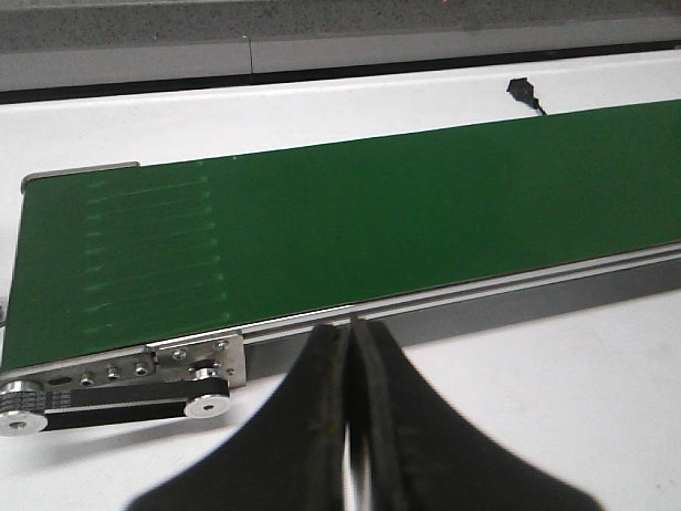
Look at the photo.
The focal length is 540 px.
Comparing point column 408, row 508 with point column 138, row 395, the object at greater depth is point column 138, row 395.
For point column 564, row 324 versus point column 404, row 22, the deeper object is point column 404, row 22.
Relative to the camera, point column 620, row 239 sits at a depth of 38.1 cm.
Point column 620, row 239 lies at a distance from point column 408, row 508 of about 37.2 cm.
The depth of point column 289, row 400 is 8.6 cm.
